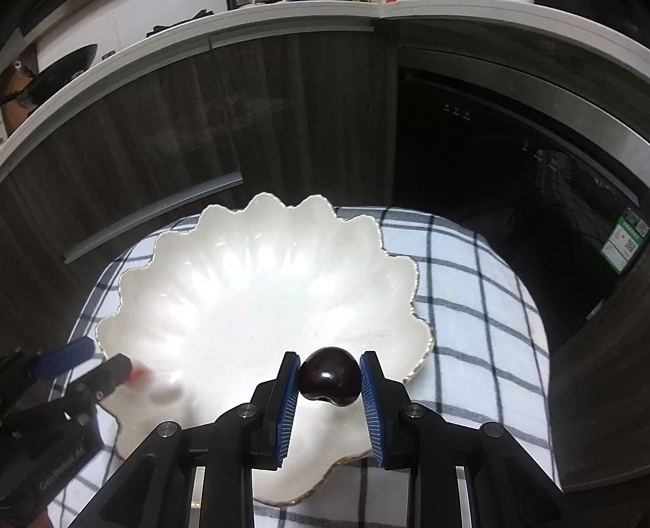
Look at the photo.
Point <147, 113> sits 41.6cm from the camera.
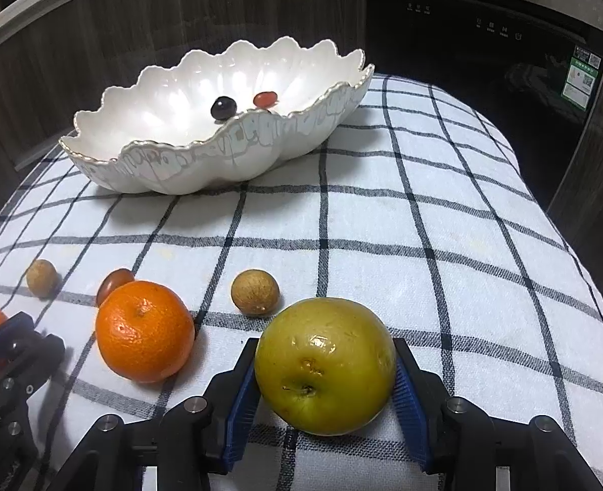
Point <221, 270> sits 17.4cm from the camera.
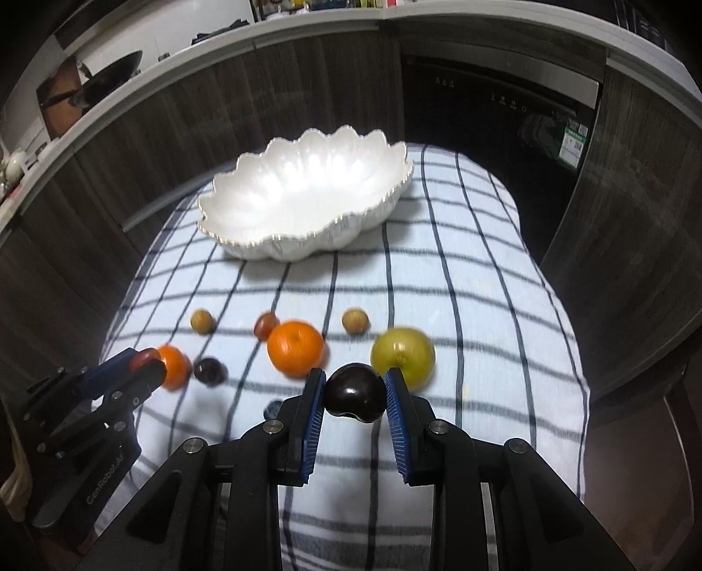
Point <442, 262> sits 27.6cm from the camera.
